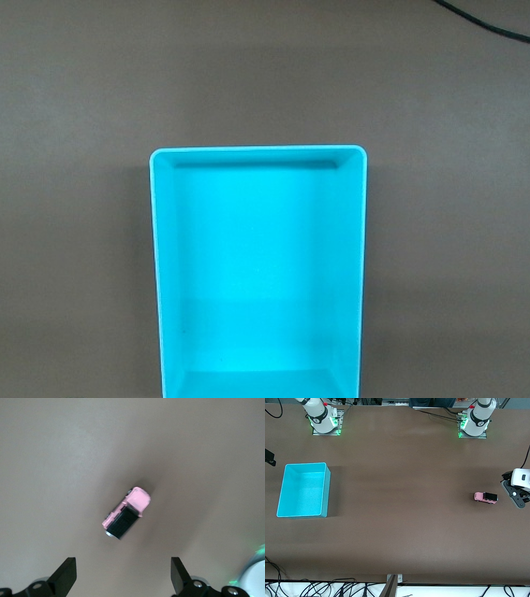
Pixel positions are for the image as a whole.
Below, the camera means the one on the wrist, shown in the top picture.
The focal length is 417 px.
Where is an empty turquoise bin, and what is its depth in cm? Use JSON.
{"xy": [258, 280], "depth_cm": 57.5}
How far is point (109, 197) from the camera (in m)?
0.562
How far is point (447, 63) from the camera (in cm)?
53.4
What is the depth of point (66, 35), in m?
0.530
